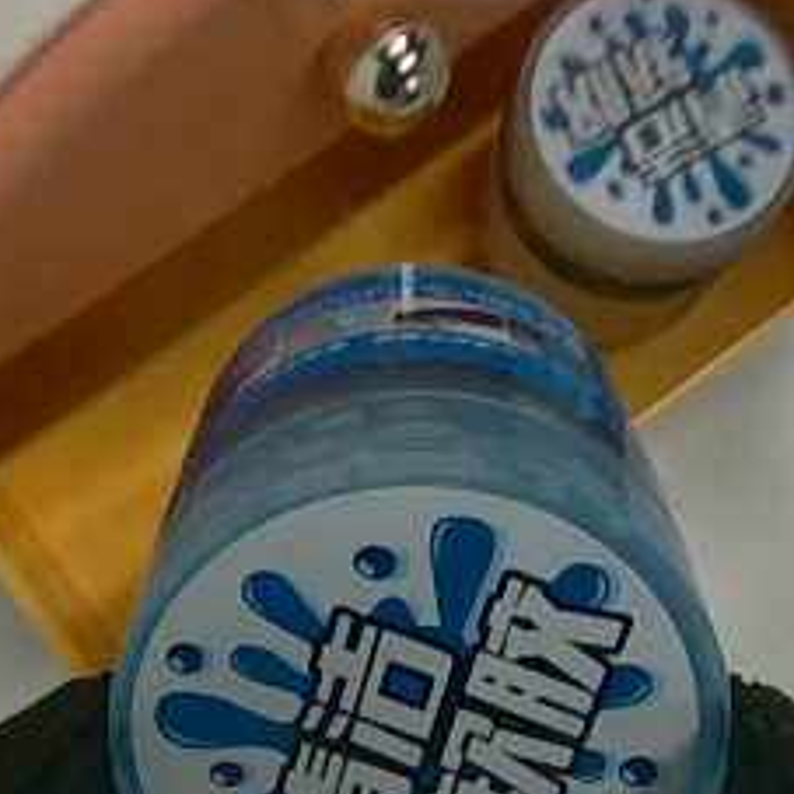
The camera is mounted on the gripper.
> Hey, how wide's the small round knob? Write numbers in words.
Two centimetres
> Estimate depth: the small round knob. Write numbers in words.
Twenty-four centimetres
